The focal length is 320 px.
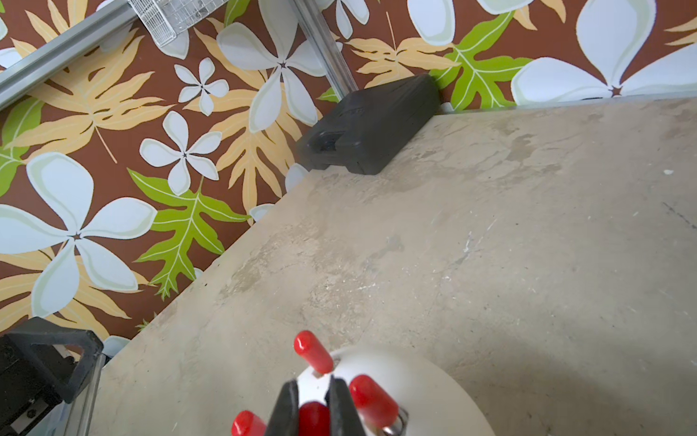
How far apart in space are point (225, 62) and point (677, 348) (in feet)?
2.229

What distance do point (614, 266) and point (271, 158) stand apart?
590mm

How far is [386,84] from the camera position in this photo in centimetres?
60.8

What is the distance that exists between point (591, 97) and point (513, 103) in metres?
0.095

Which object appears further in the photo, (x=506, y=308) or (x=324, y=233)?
(x=324, y=233)

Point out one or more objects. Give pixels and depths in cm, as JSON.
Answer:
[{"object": "white dome", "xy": [423, 425], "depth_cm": 12.7}]

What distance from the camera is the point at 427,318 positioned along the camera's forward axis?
287 millimetres

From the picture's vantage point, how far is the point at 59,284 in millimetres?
506

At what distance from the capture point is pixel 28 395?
0.666 ft

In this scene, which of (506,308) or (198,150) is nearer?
(506,308)

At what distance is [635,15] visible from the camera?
0.350 m

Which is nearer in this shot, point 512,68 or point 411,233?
point 411,233

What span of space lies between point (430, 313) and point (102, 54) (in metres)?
0.616

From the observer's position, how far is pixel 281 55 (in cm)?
65.9

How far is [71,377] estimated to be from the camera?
20.7cm

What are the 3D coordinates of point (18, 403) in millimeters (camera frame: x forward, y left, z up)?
(196, 233, -122)

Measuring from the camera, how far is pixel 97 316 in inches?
21.65

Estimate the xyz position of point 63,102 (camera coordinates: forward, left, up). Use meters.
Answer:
(0.464, 0.466, 0.176)
